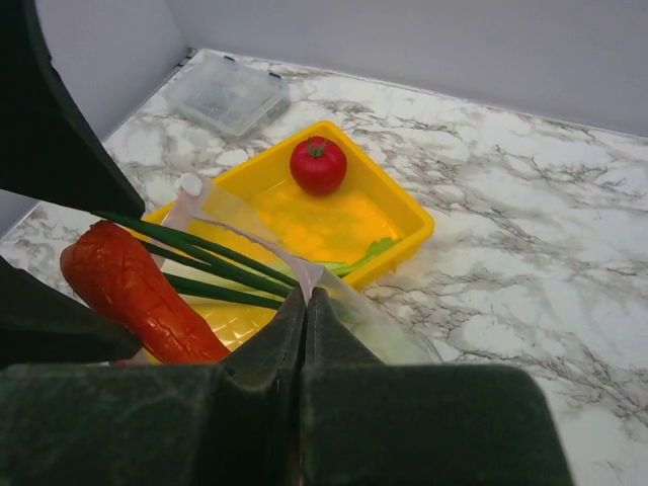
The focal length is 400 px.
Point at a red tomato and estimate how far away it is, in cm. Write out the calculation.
Pixel: (318, 162)
Edge pixels: (292, 153), (342, 178)
Size in pixels = √((342 - 292)² + (178 - 153)²) = 56 px
Actual size ≈ 7.7 cm
Depth = focal length · actual size / size in pixels = 400 · 7.7 / 56 = 55.0 cm
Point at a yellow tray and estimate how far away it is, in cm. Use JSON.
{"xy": [329, 228], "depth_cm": 55.2}
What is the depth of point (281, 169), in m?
0.593
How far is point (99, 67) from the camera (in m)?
0.731
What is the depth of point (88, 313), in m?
0.140
